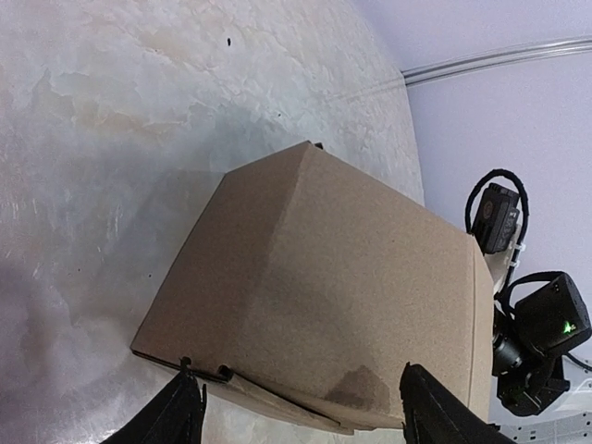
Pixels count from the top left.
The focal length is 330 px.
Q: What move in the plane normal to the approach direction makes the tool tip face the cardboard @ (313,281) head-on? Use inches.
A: right by 0.2, up by 0.8
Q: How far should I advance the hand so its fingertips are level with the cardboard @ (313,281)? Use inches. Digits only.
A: 1.1
